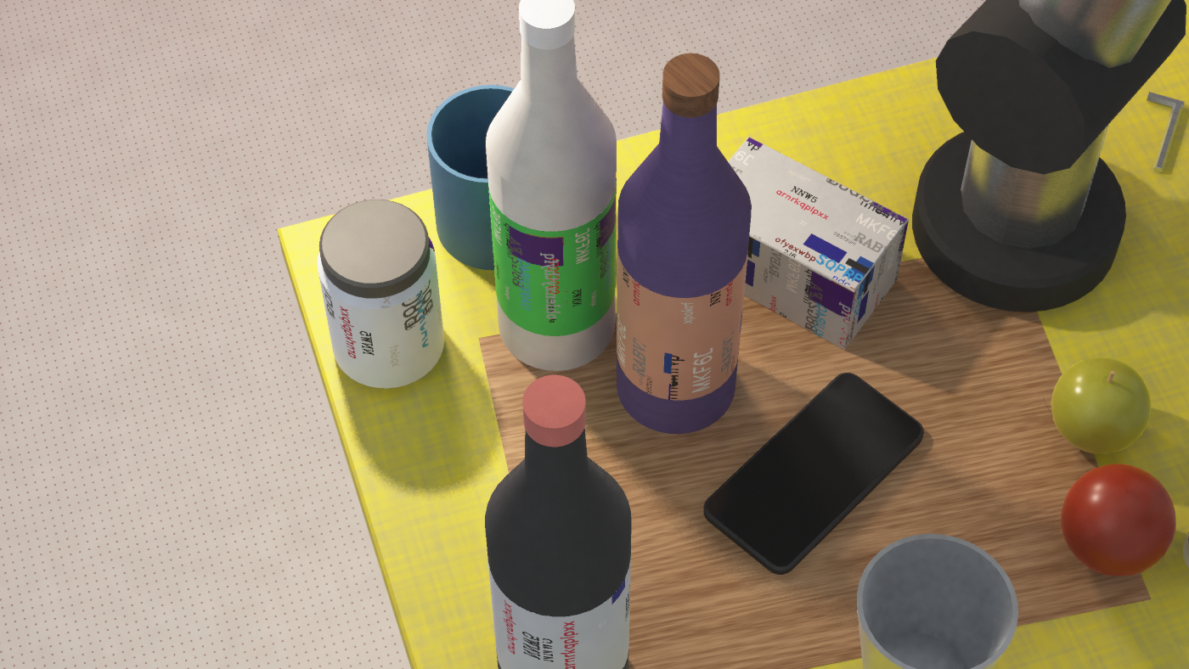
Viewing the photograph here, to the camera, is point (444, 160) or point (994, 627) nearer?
point (994, 627)

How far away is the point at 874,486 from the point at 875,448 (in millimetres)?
25

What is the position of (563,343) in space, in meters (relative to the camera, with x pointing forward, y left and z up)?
(1.398, 0.019, -0.006)

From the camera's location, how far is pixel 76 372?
235.5cm

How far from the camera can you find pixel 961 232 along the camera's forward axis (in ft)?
4.726

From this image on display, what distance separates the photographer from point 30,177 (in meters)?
2.500

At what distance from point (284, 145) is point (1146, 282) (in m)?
1.294

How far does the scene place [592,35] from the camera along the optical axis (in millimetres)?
2615

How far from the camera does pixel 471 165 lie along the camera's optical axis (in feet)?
4.898

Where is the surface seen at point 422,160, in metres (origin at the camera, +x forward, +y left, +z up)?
(2.511, 0.194, 0.196)

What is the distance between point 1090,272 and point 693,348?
0.286 meters

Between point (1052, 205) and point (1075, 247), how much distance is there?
0.050 m

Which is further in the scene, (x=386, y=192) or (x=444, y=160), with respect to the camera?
(x=386, y=192)

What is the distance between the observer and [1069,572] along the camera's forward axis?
4.402ft

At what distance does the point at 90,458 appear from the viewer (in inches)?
90.36

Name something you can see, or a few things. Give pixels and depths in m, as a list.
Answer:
- box (815, 244): 1.396 m
- bottle (559, 544): 1.116 m

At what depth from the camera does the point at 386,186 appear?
8.173ft

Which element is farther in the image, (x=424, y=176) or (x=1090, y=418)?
(x=424, y=176)
